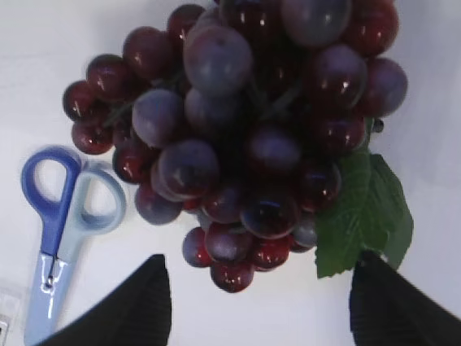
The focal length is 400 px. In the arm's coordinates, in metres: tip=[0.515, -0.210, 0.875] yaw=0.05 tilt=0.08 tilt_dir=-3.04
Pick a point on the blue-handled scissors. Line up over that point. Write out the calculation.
Blue-handled scissors: pixel (67, 224)
Where the gripper would land: (259, 248)
Gap right in the image: about -0.100 m
Gap up in the image: about -0.031 m (measured parallel to the ground, though from here the point appears above the landing spot)
Image right, in the arm's axes = (cos(yaw), sin(yaw)) = (cos(0.05), sin(0.05)) = (0.999, 0.050)
Image up, in the arm's axes = (-sin(yaw), cos(yaw)) = (-0.050, 0.999)
Move = gap right * image right + gap up * image up = -0.100 * (0.999, 0.050) + (-0.031) * (-0.050, 0.999) = (-0.098, -0.036) m
Target = tip + move = (0.515, -0.210) + (-0.098, -0.036) = (0.417, -0.246) m
Length of the move = sqrt((-0.098)^2 + (-0.036)^2) = 0.104 m
Lined up before the move (within 0.02 m)? 0.104 >= 0.02, so no
